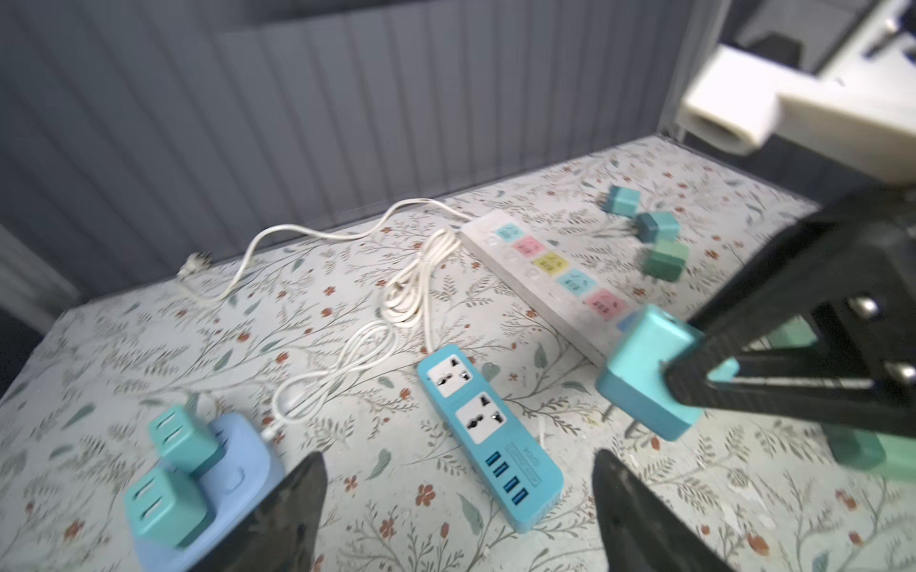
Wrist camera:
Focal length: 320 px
Camera-wise, the small teal plastic cube plug at (x=182, y=437) or the light-blue cube socket at (x=660, y=336), which is closer?
The light-blue cube socket

Does the teal power strip at (x=523, y=475) measure less than 6.5 cm from side to side?
Yes

Looking at this photo, what's the depth of the teal power strip at (x=523, y=475) in cm? Roughly is fine.
25 cm

So how far is the small teal plastic cube plug at (x=182, y=437) from the light-blue cube socket at (x=660, y=336) in cm? Roughly is fine.
33 cm

